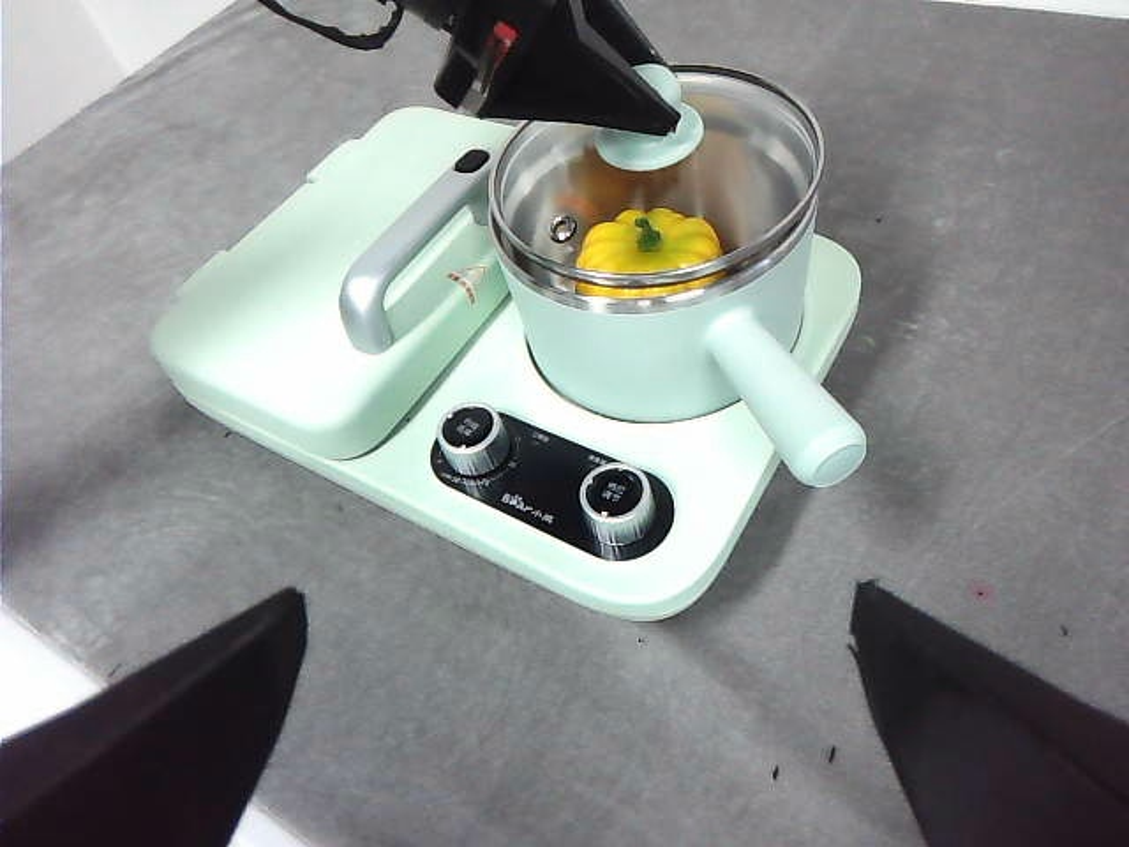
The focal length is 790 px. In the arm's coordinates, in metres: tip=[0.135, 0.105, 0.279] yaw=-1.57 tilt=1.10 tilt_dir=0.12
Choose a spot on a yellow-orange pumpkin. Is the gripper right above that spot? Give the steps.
Yellow-orange pumpkin: pixel (651, 249)
Spot straight below the gripper: below the image
Offset right in the image: about 0.005 m
Offset up in the image: about 0.270 m
Image right, in the arm's axes = (cos(yaw), sin(yaw)) = (cos(-1.57), sin(-1.57)) = (0.001, -1.000)
Image up, in the arm's axes = (-sin(yaw), cos(yaw)) = (1.000, 0.001)
Move = offset right * image right + offset up * image up = 0.005 * (0.001, -1.000) + 0.270 * (1.000, 0.001) = (0.270, -0.005) m
New position = tip + move = (0.135, 0.105) + (0.270, -0.005) = (0.405, 0.100) m
Distance to move = sqrt(0.270^2 + (-0.005)^2) = 0.270 m
Lined up (within 0.02 m)? 0.270 >= 0.02, so no
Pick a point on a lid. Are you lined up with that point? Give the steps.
Lid: pixel (740, 140)
Spot straight below the gripper: below the image
Offset right in the image: about 0.054 m
Offset up in the image: about 0.298 m
Image right, in the arm's axes = (cos(yaw), sin(yaw)) = (cos(-1.57), sin(-1.57)) = (0.001, -1.000)
Image up, in the arm's axes = (-sin(yaw), cos(yaw)) = (1.000, 0.001)
Move = offset right * image right + offset up * image up = 0.054 * (0.001, -1.000) + 0.298 * (1.000, 0.001) = (0.298, -0.054) m
New position = tip + move = (0.135, 0.105) + (0.298, -0.054) = (0.433, 0.051) m
Distance to move = sqrt(0.298^2 + (-0.054)^2) = 0.303 m
Lined up (within 0.02 m)? 0.303 >= 0.02, so no
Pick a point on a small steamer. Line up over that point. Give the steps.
Small steamer: pixel (655, 362)
Spot straight below the gripper: below the image
Offset right in the image: about 0.001 m
Offset up in the image: about 0.201 m
Image right, in the arm's axes = (cos(yaw), sin(yaw)) = (cos(-1.57), sin(-1.57)) = (0.001, -1.000)
Image up, in the arm's axes = (-sin(yaw), cos(yaw)) = (1.000, 0.001)
Move = offset right * image right + offset up * image up = 0.001 * (0.001, -1.000) + 0.201 * (1.000, 0.001) = (0.201, -0.001) m
New position = tip + move = (0.135, 0.105) + (0.201, -0.001) = (0.336, 0.104) m
Distance to move = sqrt(0.201^2 + (-0.001)^2) = 0.201 m
Lined up to begin with (within 0.02 m)? 0.201 >= 0.02, so no
